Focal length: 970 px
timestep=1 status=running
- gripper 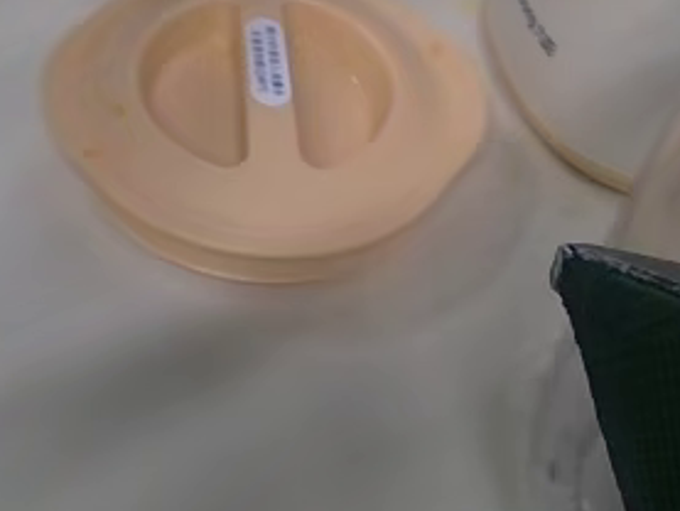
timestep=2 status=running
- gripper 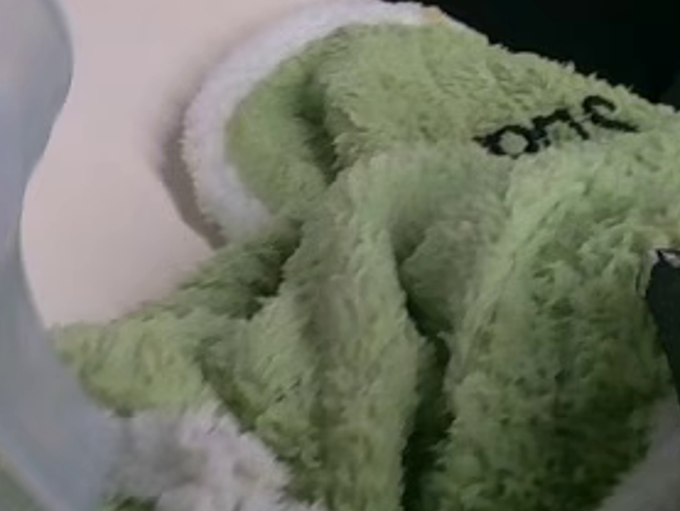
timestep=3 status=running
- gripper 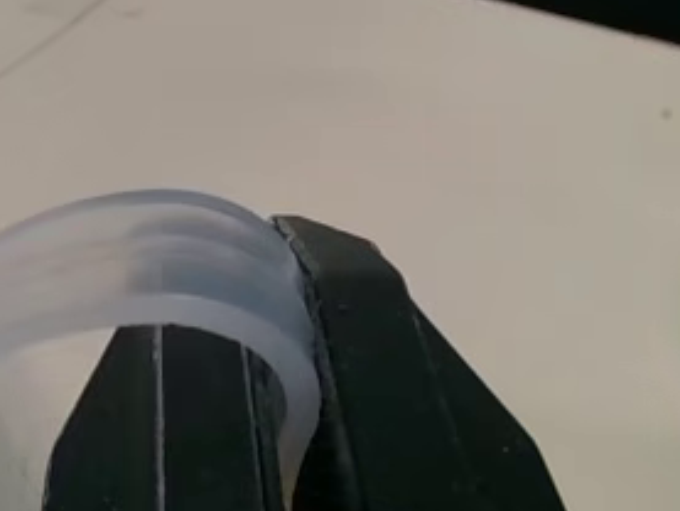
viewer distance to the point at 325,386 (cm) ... 7
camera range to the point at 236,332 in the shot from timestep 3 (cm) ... 7
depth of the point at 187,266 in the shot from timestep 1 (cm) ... 29
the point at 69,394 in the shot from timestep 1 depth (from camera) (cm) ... 26
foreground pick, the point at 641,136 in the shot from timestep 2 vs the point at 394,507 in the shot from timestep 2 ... point at 394,507 in the shot from timestep 2
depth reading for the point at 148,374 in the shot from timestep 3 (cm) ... 7
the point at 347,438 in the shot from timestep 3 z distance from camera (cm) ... 7
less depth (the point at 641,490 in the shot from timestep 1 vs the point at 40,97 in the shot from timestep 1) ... point at 641,490 in the shot from timestep 1
